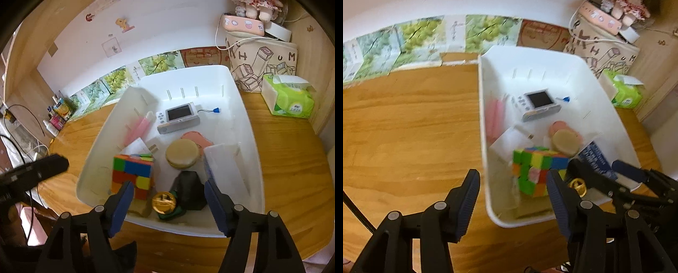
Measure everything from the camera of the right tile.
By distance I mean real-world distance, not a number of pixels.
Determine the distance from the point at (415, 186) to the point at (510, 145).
They're about 0.170 meters apart.
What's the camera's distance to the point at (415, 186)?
0.227 meters from the camera.
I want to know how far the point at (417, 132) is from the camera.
The camera is 0.273 meters from the point at (417, 132).
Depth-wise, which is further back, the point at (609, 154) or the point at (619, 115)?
That's the point at (619, 115).
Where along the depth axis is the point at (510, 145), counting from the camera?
About 0.257 meters.
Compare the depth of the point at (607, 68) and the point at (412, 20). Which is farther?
That would be the point at (607, 68).
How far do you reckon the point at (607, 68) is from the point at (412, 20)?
Approximately 0.576 meters.
